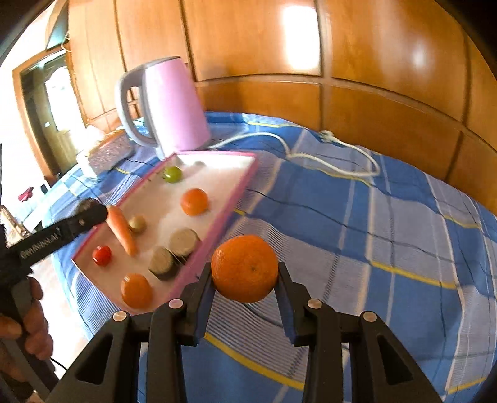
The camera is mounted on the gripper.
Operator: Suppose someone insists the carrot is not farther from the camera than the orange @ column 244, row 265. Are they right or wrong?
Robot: Wrong.
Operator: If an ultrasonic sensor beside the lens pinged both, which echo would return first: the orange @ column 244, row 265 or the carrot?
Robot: The orange.
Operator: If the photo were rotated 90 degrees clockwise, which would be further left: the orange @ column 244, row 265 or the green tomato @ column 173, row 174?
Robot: The orange.
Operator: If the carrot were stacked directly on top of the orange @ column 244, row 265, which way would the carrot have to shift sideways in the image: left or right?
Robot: Right.
